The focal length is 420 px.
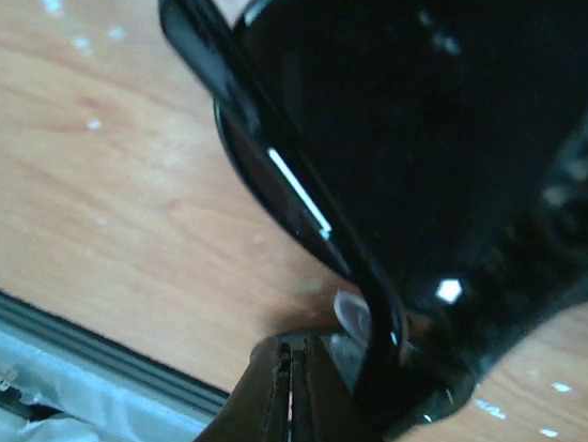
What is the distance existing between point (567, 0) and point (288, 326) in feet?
0.309

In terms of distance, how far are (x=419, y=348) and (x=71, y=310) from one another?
154 mm

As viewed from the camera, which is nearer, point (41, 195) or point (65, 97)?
point (65, 97)

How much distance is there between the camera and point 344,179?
61mm

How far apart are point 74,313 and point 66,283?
1.43 inches

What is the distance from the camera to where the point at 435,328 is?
0.252ft

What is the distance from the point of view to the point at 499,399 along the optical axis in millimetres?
104

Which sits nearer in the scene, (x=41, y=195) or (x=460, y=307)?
(x=460, y=307)

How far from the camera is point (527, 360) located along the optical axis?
0.086 m

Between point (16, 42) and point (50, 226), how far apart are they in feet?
0.211

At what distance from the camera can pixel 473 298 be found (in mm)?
69

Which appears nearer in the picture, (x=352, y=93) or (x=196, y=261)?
(x=352, y=93)

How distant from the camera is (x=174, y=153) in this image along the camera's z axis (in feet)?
0.234

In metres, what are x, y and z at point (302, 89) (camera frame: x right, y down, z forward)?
(0.001, -0.017, 0.053)

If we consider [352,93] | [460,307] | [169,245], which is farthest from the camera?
[169,245]

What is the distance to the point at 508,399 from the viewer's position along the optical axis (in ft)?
0.337

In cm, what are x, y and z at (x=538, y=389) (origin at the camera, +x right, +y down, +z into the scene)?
(5.4, 3.7, 9.4)

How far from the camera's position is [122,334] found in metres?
0.180

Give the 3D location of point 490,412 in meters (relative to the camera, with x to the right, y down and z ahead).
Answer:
(0.052, 0.051, 0.113)

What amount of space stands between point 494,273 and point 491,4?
0.039 m

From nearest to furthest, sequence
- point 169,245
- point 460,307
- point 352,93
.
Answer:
point 352,93 → point 460,307 → point 169,245

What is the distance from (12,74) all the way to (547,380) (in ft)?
0.390

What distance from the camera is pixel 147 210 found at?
0.090 meters
